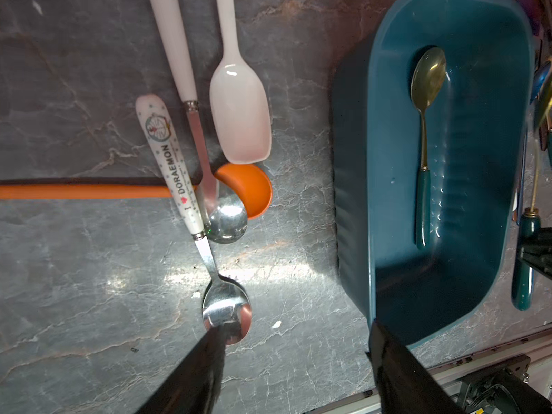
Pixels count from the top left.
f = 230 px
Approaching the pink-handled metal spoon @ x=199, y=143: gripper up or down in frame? up
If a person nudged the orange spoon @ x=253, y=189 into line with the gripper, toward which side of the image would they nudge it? right
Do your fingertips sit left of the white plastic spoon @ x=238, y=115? no
